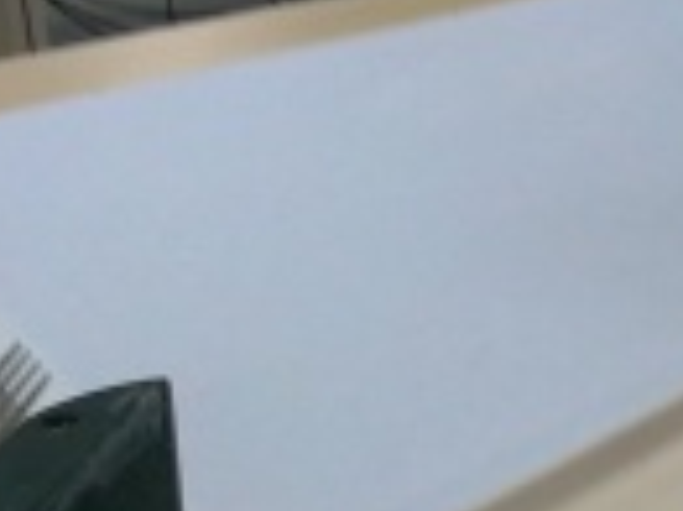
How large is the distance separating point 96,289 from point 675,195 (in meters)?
0.23

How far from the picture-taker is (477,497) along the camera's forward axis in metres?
0.30

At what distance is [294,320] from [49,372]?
76 millimetres

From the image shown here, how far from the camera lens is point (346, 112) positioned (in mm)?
505

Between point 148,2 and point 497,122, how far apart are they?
69.30 inches

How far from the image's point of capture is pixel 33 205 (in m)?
0.43

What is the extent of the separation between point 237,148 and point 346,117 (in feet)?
0.18

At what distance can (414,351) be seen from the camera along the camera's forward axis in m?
0.36

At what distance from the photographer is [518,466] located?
1.029 ft

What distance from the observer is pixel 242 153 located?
470 mm

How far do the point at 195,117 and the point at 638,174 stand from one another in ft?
0.61

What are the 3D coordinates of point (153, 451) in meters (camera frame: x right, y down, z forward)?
(-0.014, 0.015, 0.091)

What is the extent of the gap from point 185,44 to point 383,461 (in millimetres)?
334

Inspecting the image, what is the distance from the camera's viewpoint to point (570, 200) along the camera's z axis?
0.45 meters

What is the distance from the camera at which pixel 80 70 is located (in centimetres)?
56.3

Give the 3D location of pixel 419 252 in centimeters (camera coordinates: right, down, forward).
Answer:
(2.9, -0.1, 41.0)

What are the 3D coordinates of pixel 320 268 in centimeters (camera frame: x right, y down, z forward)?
(-0.6, 0.5, 40.0)

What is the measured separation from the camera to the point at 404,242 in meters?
0.41
